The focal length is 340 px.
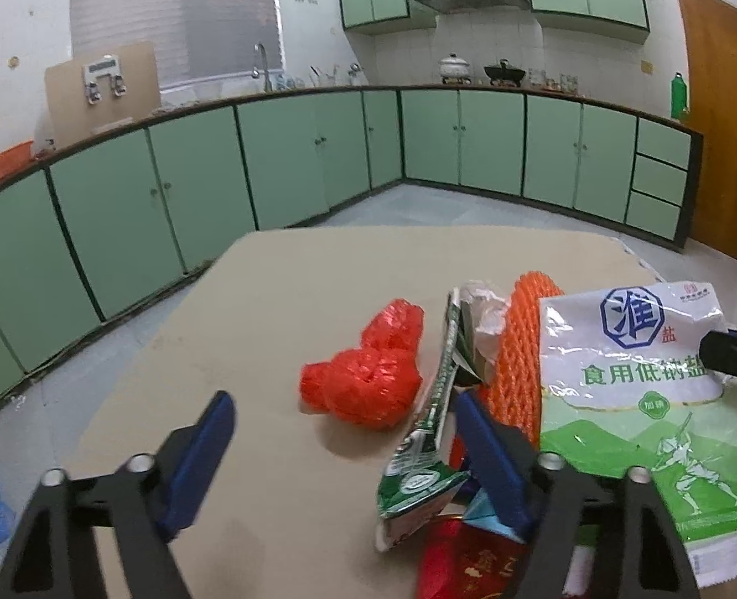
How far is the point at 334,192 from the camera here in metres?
1.920

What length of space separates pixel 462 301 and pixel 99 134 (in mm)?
1346

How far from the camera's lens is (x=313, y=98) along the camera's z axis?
5.120 feet

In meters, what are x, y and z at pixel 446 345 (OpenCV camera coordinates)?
(0.036, 0.021, 0.152)

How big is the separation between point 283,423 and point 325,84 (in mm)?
2601

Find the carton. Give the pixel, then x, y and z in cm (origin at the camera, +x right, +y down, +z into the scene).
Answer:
[428, 446], at (2.2, 5.3, 11.3)

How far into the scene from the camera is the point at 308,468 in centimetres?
17.1

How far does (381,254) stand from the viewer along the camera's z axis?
38.3 cm

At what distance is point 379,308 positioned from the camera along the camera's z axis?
295 mm

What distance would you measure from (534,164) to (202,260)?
6.404 ft

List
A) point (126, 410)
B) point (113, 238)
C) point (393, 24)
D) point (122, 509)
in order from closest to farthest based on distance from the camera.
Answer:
point (122, 509) < point (126, 410) < point (113, 238) < point (393, 24)

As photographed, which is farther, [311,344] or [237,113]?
[237,113]

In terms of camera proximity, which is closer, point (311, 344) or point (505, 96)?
point (311, 344)

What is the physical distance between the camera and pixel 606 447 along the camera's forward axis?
0.091m

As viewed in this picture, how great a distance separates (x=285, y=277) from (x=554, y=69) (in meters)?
2.557

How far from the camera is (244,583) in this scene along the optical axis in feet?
0.364

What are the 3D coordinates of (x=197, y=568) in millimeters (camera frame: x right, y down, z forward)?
(-83, 136, 113)

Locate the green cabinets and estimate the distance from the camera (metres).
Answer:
(290, 163), 1.605 metres

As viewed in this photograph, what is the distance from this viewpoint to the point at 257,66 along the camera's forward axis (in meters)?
1.627

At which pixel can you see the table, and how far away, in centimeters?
(256, 312), 30.0 centimeters
